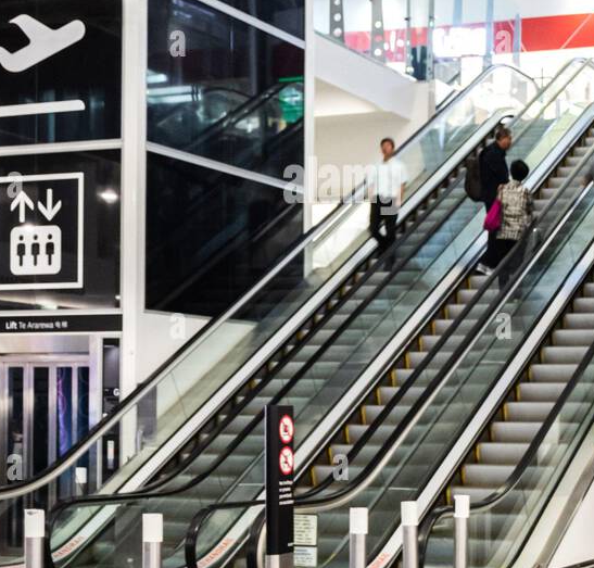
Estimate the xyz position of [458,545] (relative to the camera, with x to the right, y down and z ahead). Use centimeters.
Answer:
(100, 161, 986)

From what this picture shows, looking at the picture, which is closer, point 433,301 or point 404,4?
point 433,301

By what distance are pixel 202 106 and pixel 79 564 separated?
20.8 ft

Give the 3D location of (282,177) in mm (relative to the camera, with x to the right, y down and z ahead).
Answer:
(-157, -1192, 17890)

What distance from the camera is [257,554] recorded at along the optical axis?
10097 mm

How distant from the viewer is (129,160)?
1530 cm

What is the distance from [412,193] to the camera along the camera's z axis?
1800 cm

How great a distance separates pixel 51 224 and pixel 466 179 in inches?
182

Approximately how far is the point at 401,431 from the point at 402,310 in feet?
11.6

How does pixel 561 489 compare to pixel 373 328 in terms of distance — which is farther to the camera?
pixel 373 328

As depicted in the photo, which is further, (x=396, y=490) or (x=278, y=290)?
(x=278, y=290)

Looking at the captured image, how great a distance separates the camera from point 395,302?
49.7 ft

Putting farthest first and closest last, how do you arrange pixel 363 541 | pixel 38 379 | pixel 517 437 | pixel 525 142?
pixel 525 142 > pixel 38 379 > pixel 517 437 > pixel 363 541

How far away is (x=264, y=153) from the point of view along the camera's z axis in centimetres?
1748

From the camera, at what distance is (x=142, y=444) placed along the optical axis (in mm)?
13596

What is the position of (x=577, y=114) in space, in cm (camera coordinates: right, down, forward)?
(342, -206, 1937)

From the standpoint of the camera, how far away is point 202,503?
40.6ft

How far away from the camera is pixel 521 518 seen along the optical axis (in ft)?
36.9

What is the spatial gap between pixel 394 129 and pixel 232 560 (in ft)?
49.9

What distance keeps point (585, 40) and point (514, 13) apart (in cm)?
178

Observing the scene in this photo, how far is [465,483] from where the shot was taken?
40.8 ft

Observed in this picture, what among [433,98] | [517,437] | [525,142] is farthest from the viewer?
[433,98]

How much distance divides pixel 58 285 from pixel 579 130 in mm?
6890
